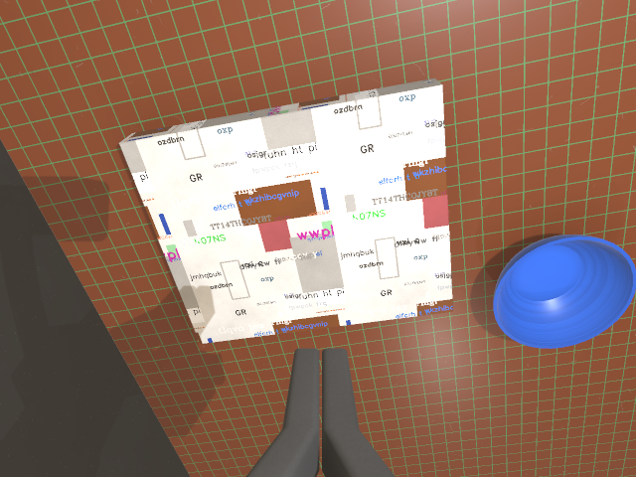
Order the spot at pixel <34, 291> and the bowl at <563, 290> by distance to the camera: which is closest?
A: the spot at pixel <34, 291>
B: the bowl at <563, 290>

B

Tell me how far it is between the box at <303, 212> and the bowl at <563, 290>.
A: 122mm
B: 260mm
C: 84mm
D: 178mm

B

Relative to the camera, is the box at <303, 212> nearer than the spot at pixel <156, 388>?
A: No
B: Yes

B

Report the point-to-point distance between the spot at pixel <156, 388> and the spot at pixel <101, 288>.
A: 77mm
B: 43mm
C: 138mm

C

